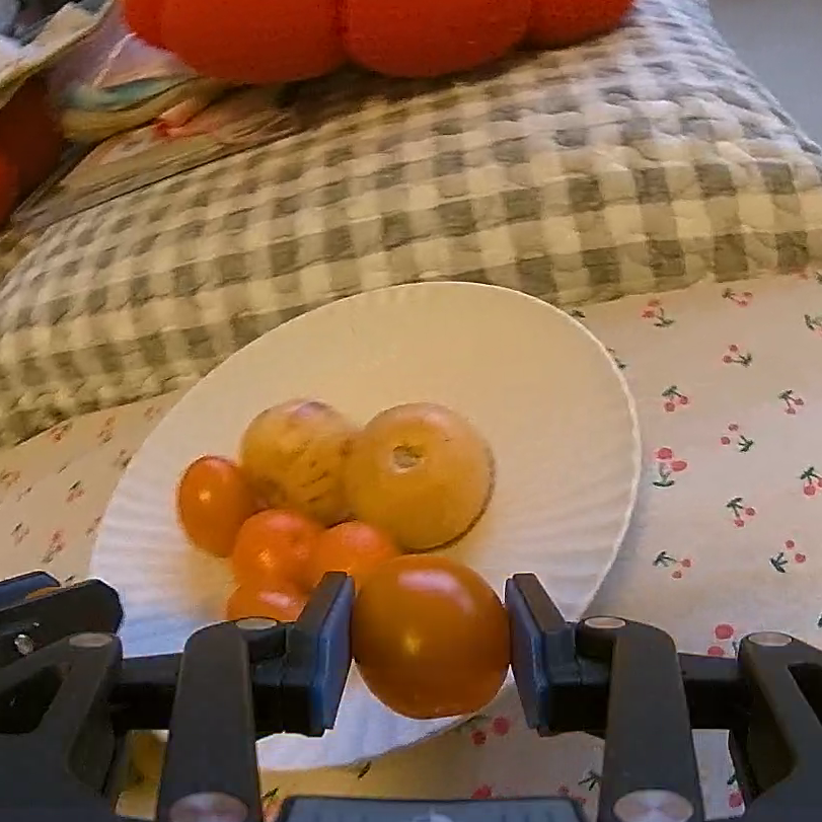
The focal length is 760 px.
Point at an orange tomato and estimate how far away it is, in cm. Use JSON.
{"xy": [426, 622], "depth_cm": 13.1}
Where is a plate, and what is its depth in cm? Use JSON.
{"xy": [533, 380], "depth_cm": 27.9}
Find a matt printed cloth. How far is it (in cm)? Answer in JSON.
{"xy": [628, 160], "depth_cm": 33.1}
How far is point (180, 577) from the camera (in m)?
0.279
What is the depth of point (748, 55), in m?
1.347
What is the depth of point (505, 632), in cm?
13.4
